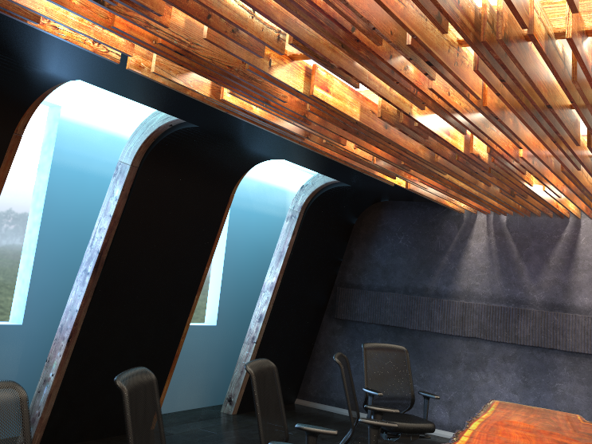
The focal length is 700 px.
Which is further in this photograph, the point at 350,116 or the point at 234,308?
the point at 234,308

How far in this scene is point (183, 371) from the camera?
932cm

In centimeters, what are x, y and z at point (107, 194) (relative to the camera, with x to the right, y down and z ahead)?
(-178, -25, 659)

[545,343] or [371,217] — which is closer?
[545,343]

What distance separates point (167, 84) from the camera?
4465 mm

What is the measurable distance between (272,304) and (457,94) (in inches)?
221

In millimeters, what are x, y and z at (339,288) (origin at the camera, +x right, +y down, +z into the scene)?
(634, 975, 10773)

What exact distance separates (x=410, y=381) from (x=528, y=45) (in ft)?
15.9

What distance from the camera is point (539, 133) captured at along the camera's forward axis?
4852mm

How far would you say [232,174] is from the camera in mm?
7717

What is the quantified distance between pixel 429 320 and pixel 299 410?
225 cm

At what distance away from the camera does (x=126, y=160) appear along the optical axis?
653cm

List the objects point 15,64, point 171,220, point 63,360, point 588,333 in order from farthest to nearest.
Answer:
point 588,333
point 171,220
point 63,360
point 15,64

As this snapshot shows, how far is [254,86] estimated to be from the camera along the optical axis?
4256 millimetres

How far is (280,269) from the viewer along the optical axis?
370 inches

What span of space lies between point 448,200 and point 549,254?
1.69 m

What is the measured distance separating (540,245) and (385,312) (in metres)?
2.35

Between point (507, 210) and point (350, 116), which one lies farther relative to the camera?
point (507, 210)

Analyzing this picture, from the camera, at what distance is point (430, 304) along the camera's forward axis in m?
10.1

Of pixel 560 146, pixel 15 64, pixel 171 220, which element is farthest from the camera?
pixel 171 220

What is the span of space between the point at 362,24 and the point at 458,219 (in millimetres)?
7225

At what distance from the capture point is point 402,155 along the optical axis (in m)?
6.13

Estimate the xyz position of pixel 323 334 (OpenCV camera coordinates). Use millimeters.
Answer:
(393, 1639, 10831)
